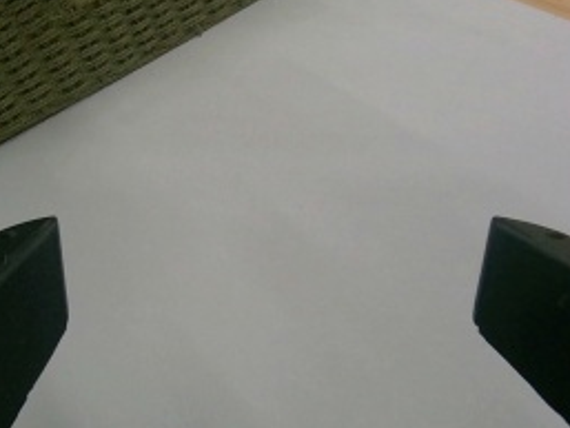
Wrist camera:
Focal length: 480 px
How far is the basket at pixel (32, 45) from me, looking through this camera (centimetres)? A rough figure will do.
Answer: 34 centimetres
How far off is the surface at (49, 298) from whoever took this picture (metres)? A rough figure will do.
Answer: 0.08 metres
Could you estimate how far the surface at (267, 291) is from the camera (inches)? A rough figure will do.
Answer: 11 inches
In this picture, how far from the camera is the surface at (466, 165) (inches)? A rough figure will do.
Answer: 13 inches
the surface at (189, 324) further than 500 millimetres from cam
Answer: no
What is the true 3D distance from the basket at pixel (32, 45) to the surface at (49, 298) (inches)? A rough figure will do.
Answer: 13 inches
